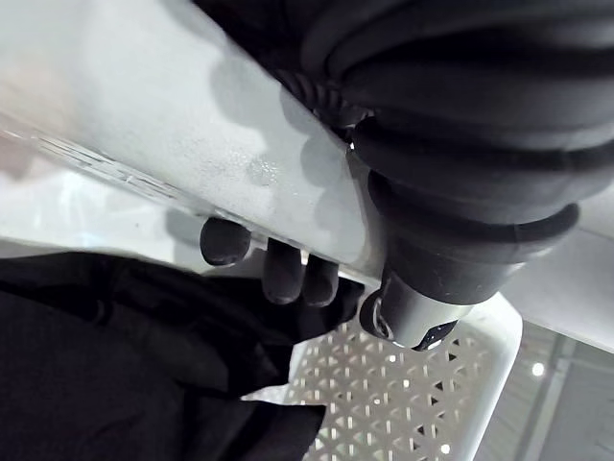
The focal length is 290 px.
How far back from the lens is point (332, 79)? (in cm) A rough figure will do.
Estimated at 6 cm.

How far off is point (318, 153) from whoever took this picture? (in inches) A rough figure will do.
Somewhere near 3 in.

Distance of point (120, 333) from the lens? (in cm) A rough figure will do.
Somewhere near 15 cm.

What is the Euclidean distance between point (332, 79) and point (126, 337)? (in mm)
The distance is about 159 mm.

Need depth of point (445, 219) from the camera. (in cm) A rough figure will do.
It's about 6 cm away.

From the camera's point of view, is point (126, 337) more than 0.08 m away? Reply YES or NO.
YES

